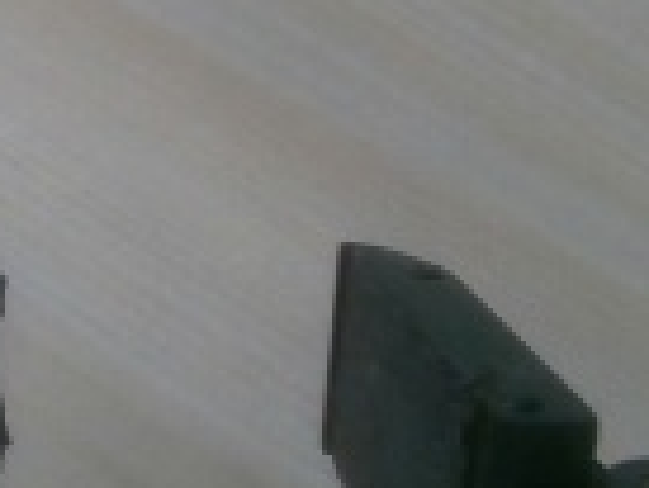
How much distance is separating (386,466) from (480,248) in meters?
0.08

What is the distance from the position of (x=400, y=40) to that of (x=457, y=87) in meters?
0.01

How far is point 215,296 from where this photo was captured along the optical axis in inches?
6.22

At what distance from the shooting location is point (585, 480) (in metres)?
0.08

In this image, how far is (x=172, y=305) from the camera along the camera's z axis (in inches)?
6.14

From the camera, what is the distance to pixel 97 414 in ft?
0.49

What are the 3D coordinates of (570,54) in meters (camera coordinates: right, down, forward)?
(0.038, -0.031, 0.181)

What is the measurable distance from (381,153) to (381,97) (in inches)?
0.40

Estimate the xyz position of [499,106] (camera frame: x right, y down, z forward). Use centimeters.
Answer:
(2.7, -2.2, 17.6)

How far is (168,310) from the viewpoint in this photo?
156mm

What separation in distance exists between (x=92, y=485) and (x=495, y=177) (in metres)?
0.08

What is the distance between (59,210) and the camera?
15.9 centimetres

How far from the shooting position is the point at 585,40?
183 mm

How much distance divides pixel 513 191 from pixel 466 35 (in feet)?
0.09

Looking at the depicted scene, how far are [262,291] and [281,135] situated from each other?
2.7 centimetres

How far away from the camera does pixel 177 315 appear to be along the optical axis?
0.16 m

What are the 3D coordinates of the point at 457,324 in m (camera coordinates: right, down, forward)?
(0.010, 0.006, 0.086)

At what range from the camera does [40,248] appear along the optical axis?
156 millimetres
